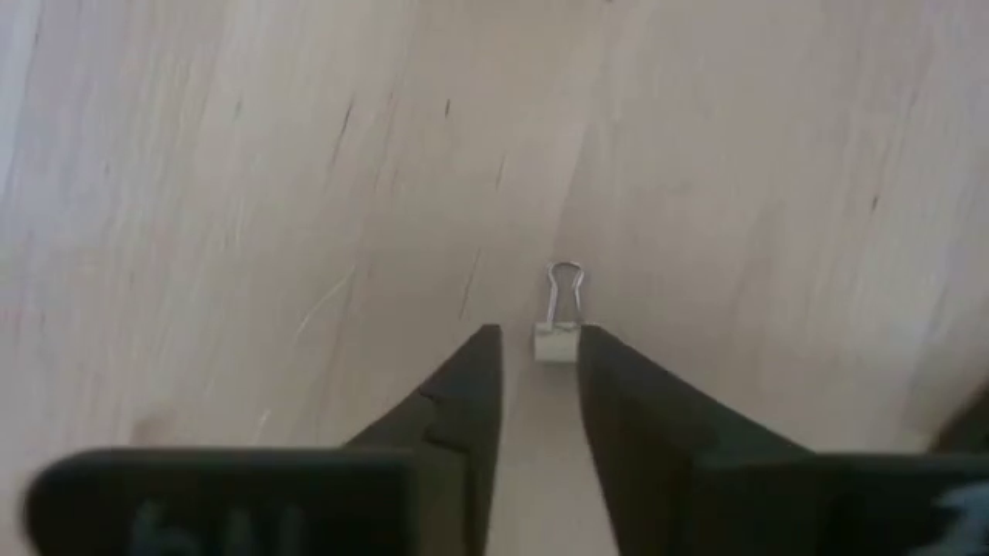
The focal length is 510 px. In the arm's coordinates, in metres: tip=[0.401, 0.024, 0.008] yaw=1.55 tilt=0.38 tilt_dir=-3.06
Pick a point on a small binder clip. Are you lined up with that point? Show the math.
Small binder clip: pixel (557, 323)
Where the gripper would land: (536, 352)
Gap right in the picture ≈ 0.005 m
Gap up in the picture ≈ 0.008 m
Picture right, in the arm's axes = (cos(yaw), sin(yaw)) = (cos(1.55), sin(1.55)) = (0.021, 1.000)
Picture up, in the arm's axes = (-sin(yaw), cos(yaw)) = (-1.000, 0.021)
Move = gap right × picture right + gap up × picture up = 0.005 × (0.021, 1.000) + 0.008 × (-1.000, 0.021) = (-0.008, 0.005) m
New position = tip + move = (0.401, 0.024) + (-0.008, 0.005) = (0.393, 0.029) m
Distance to move = √((-0.008)² + 0.005²) = 0.009 m
Lined up (within 0.02 m)? 0.009 < 0.02, so yes
